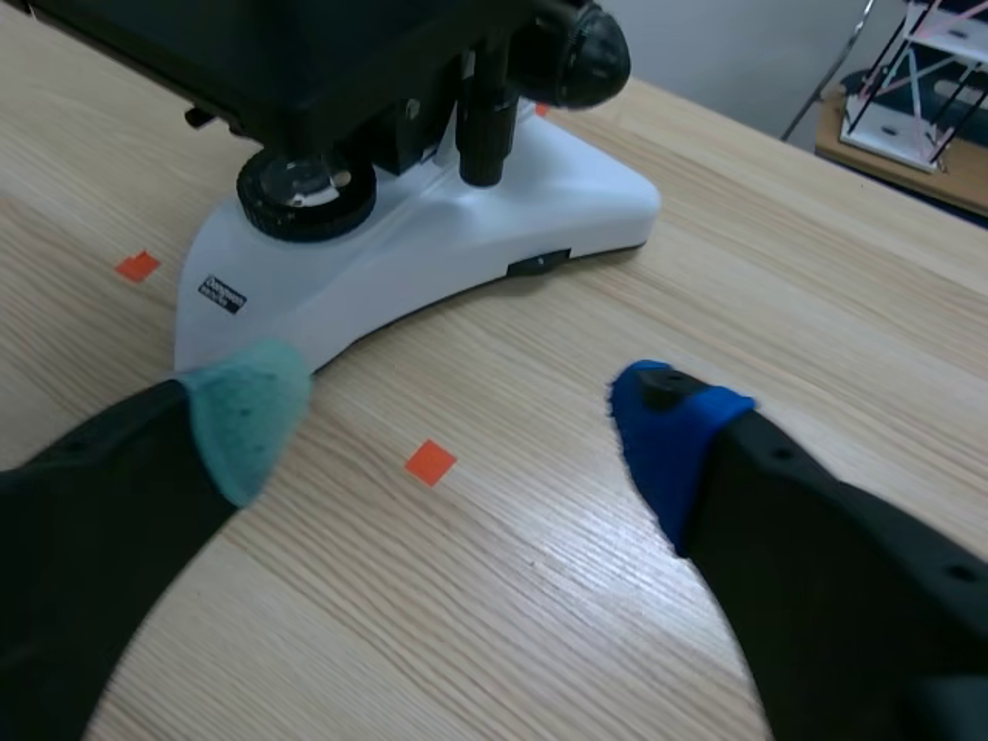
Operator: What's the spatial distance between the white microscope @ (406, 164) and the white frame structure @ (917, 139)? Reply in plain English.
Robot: Approximately 1.043 m.
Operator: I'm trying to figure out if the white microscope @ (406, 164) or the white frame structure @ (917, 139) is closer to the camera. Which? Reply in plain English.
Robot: I'd say the white microscope.
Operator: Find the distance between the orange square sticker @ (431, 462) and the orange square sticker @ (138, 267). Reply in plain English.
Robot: About 0.215 m, straight-line.
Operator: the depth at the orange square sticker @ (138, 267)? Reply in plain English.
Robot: I'd say 0.355 m.
